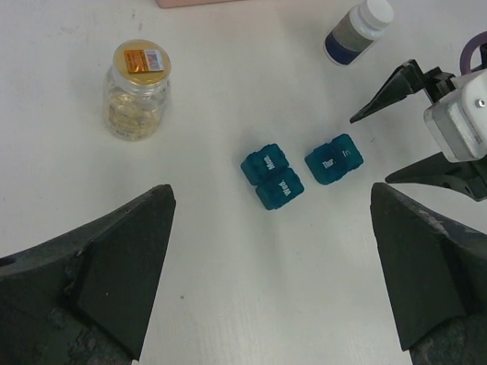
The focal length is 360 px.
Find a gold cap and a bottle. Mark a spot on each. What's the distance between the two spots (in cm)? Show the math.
Gold cap: at (139, 60), depth ≈ 25.6 cm
Bottle: at (363, 24), depth ≈ 41.2 cm
Gap in the image plane ≈ 21.3 cm
Depth gap = 41.2 − 25.6 = 15.6 cm
Straight-line distance = √(gap in the image plane² + depth gap²) = √(21.3² + 15.6²) = 26.4 cm
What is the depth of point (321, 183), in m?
0.389
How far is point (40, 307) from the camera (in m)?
0.064
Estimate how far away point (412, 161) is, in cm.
46.5
